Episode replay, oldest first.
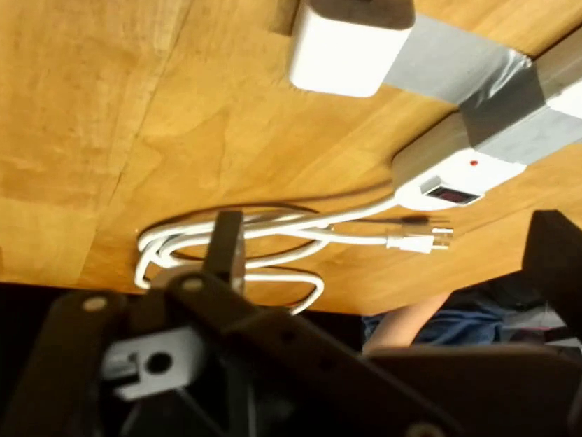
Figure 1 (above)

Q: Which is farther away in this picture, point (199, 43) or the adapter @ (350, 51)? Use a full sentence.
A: Of point (199, 43) and the adapter @ (350, 51), the one with the larger depth is point (199, 43).
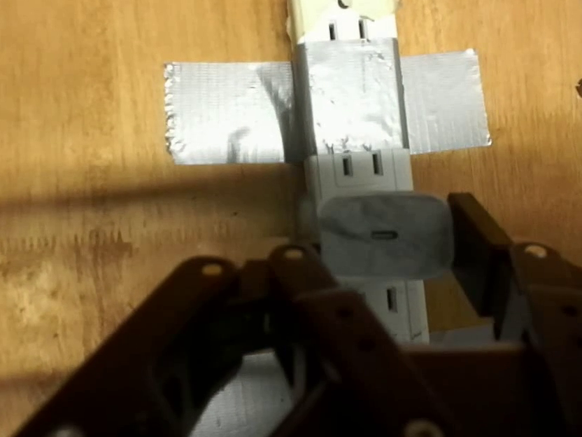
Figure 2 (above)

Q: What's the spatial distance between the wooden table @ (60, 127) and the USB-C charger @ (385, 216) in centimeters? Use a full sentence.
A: The distance separating the wooden table @ (60, 127) and the USB-C charger @ (385, 216) is roughly 15.8 cm.
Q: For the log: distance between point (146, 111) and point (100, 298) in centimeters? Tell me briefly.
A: The distance from point (146, 111) to point (100, 298) is 8.8 cm.
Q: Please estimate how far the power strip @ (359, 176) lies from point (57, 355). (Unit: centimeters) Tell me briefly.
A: The power strip @ (359, 176) and point (57, 355) are 15.5 cm apart.
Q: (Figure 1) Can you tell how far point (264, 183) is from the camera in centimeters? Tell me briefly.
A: The camera depth at point (264, 183) is 35.7 cm.
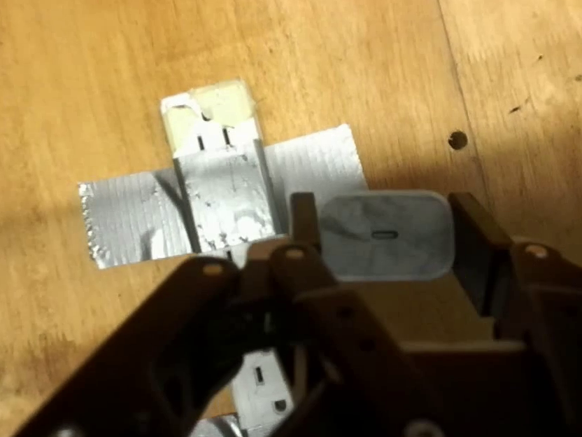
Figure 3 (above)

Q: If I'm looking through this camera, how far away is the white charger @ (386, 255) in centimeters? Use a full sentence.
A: Relative to the camera, the white charger @ (386, 255) sits at a depth of 16.4 cm.
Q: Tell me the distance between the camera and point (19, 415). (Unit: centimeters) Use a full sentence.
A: From the viewpoint of this photo, point (19, 415) is 28.0 cm away.
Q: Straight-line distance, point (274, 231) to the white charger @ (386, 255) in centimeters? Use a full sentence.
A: distance from point (274, 231) to the white charger @ (386, 255) is roughly 9.0 cm
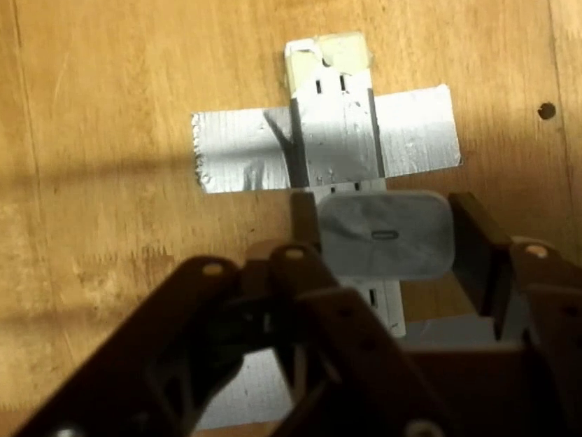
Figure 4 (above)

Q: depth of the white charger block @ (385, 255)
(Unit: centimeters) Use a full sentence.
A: The camera depth at the white charger block @ (385, 255) is 16.4 cm.
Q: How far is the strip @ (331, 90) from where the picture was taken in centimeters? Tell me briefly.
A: The strip @ (331, 90) sits 26.8 cm from the camera.
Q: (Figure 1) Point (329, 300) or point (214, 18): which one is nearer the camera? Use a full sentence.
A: Point (329, 300) and point (214, 18) differ in depth, and the closer of them is point (214, 18).
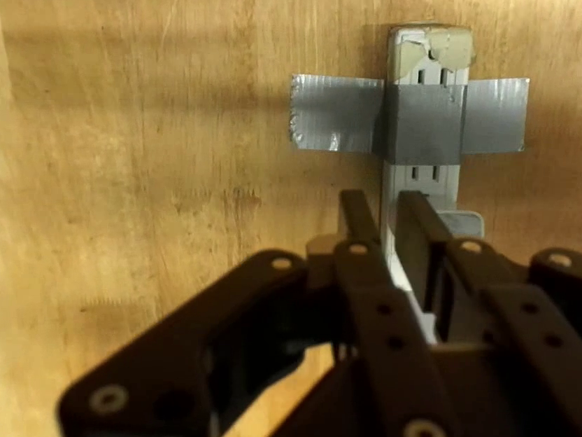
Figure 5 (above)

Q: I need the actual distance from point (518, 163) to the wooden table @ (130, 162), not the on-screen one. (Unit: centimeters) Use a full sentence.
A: The direct distance between point (518, 163) and the wooden table @ (130, 162) works out to 25.6 cm.
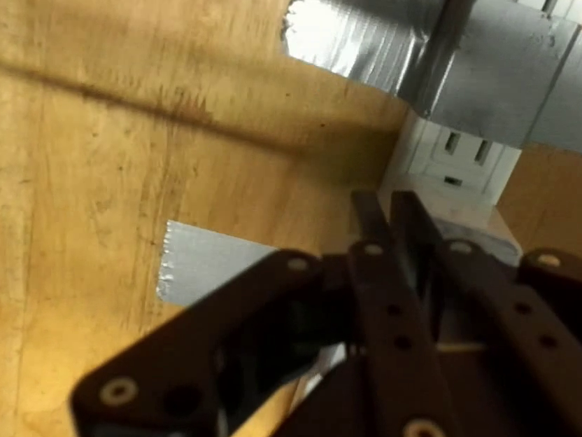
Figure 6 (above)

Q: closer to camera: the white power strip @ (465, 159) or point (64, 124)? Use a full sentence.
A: Of point (64, 124) and the white power strip @ (465, 159), the one nearer the lens is the white power strip @ (465, 159).
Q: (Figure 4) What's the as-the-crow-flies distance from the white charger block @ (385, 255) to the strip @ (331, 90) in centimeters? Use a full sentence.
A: The white charger block @ (385, 255) and the strip @ (331, 90) are 13.1 cm apart.
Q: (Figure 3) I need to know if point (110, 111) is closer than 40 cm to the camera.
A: Yes.
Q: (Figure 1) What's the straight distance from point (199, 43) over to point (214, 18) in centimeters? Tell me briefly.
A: The distance from point (199, 43) to point (214, 18) is 1.7 cm.
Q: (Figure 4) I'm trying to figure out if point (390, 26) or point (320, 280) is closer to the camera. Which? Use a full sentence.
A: In the comparison between point (390, 26) and point (320, 280), the closer to the camera is point (320, 280).
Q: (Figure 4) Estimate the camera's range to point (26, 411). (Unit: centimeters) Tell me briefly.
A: The camera is separated from point (26, 411) by 31.0 cm.
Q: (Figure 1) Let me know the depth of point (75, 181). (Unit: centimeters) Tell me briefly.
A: Point (75, 181) lies at roughly 35.0 cm from the camera.
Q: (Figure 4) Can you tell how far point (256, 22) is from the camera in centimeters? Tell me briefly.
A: Point (256, 22) appears at a camera distance of 29.6 cm.
